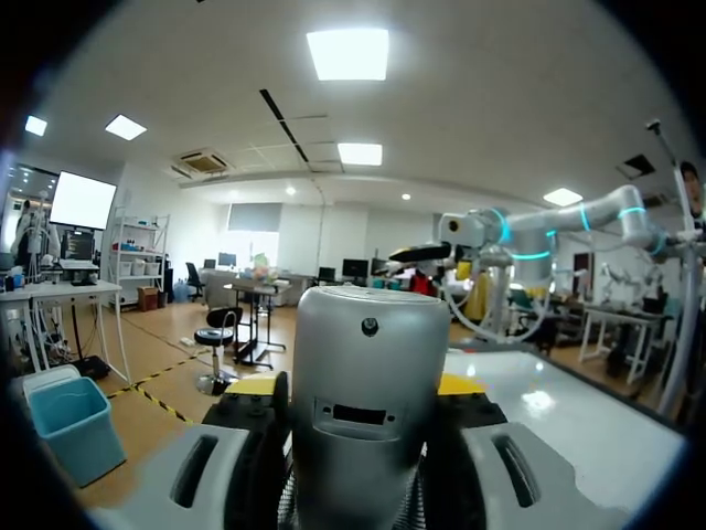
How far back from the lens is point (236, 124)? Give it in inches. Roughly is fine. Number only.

84

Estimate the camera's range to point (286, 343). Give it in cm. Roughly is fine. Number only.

278

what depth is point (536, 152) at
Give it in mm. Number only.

2019

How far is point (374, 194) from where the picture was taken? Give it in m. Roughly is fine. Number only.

4.48

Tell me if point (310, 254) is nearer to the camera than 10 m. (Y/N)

Y.

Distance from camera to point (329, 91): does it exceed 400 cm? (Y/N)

N.

